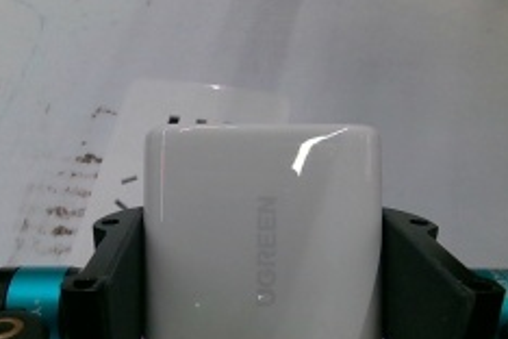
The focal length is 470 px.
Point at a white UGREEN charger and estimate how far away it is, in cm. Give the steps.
Pixel: (263, 192)
Edges: (146, 253), (378, 253)
Apparent span = 378 − 146 = 232 px
True span ≈ 4.1 cm
Distance = focal length × true span / apparent span = 470 × 4.1 / 232 = 8.3 cm
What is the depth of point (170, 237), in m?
0.08
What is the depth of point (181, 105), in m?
0.24
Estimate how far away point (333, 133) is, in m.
0.08
